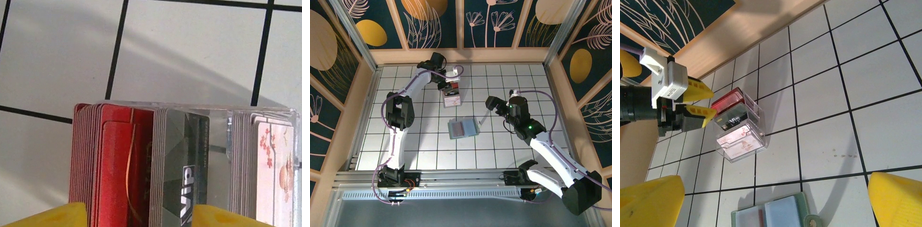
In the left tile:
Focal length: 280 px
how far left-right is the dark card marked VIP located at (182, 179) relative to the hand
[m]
Right: 0.022 metres

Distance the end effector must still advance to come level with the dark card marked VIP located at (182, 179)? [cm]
4.1 centimetres

